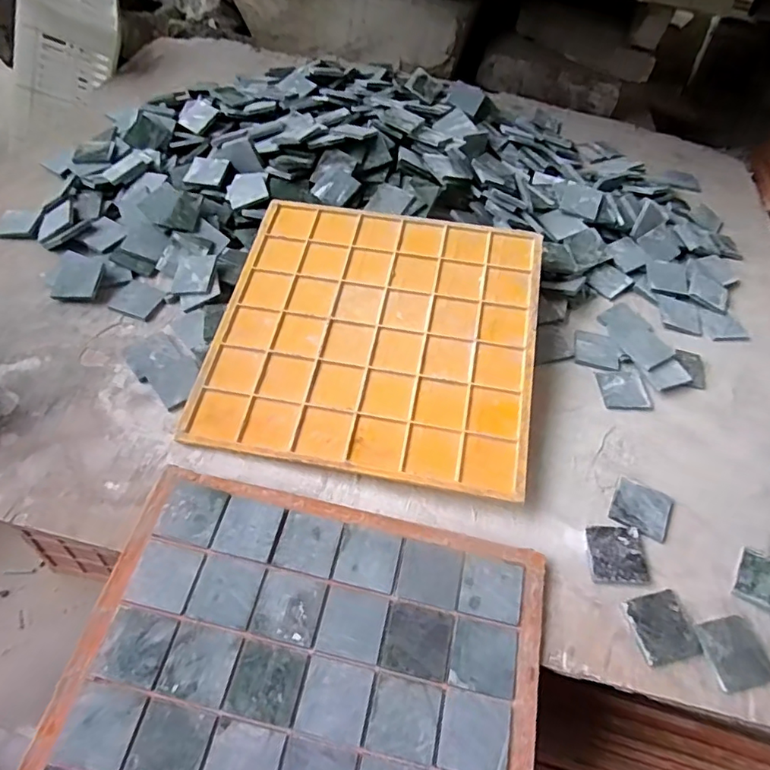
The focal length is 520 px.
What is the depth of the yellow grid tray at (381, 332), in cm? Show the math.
Edge pixels: (221, 318), (534, 375)
True span ≈ 33.5 cm
Span in the image = sqrt((534 - 221)^2 + (375 - 318)^2) = 318 px
Depth = focal length * true span / span in the image = 520 * 33.5 / 318 = 54.8 cm
